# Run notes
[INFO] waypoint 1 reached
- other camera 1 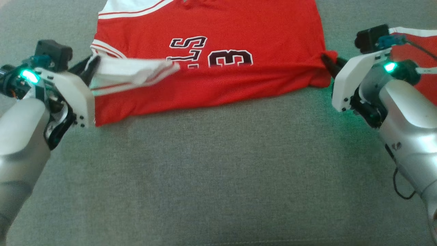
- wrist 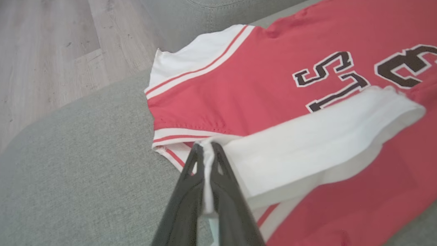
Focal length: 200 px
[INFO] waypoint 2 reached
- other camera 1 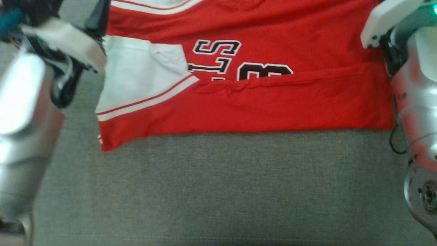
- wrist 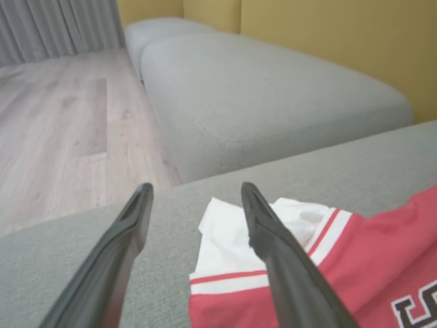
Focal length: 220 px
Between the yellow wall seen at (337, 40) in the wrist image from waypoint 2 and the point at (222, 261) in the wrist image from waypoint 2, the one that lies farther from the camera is the yellow wall seen at (337, 40) in the wrist image from waypoint 2.
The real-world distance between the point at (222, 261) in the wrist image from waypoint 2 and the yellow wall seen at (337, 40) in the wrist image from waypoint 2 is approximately 86.8 cm.
